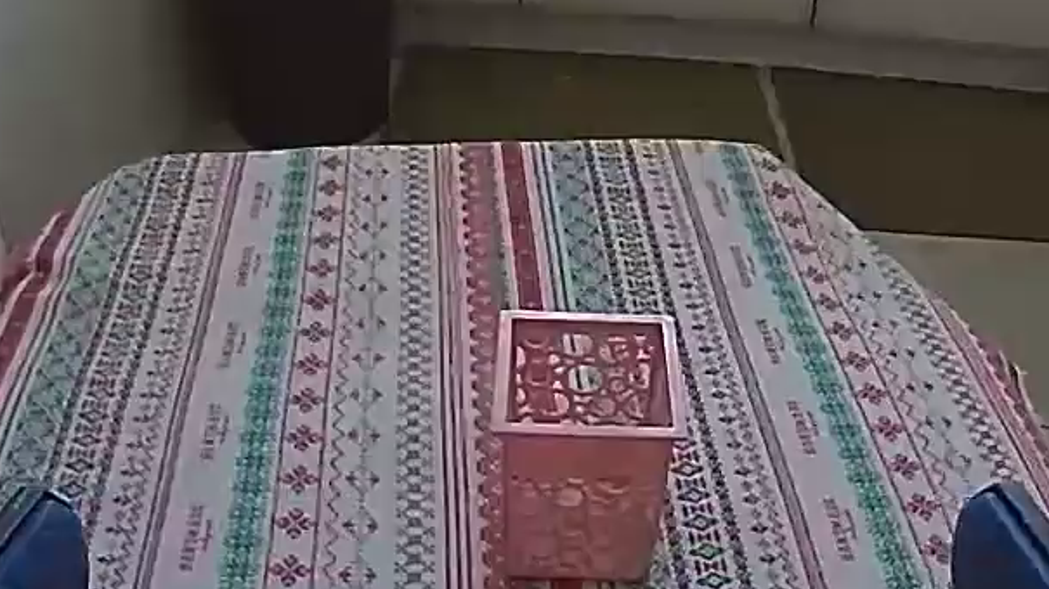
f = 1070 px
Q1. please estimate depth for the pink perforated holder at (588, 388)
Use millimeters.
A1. 482 mm.

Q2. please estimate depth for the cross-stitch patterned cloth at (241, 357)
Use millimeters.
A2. 588 mm.

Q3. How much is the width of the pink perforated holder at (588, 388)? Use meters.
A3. 0.070 m.

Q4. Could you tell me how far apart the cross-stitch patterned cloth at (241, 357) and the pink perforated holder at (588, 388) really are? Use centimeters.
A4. 21.7 cm.

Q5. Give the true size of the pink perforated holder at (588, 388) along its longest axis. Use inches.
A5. 4.7 in.

